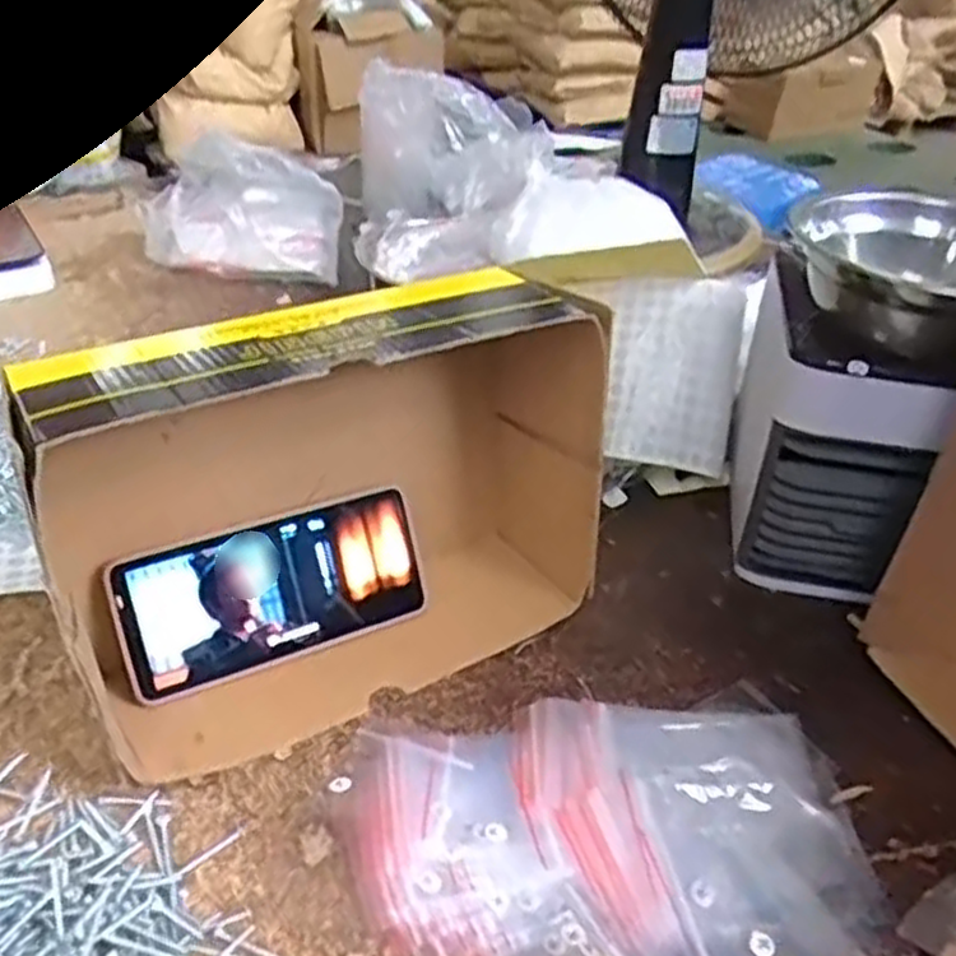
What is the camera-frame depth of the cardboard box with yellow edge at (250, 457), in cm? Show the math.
Edges: (42, 572), (603, 457)
True size parallel to the image plane ≈ 29.4 cm
Size in the image = √((603 - 42)² + (572 - 457)²) = 573 px
Focal length ≈ 930 px
Depth = focal length · true size / size in the image = 930 · 29.4 / 573 = 47.7 cm
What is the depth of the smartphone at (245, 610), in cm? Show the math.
Edges: (118, 636), (414, 554)
True size parallel to the image plane ≈ 16.7 cm
Size in the image = √((414 - 118)² + (636 - 554)²) = 307 px
Depth = focal length · true size / size in the image = 930 · 16.7 / 307 = 50.6 cm
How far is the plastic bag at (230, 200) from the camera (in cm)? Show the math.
Edges: (140, 209), (344, 209)
True size parallel to the image plane ≈ 20.4 cm
Size in the image = 344 - 140 = 204 px
Depth = focal length · true size / size in the image = 930 · 20.4 / 204 = 93.0 cm
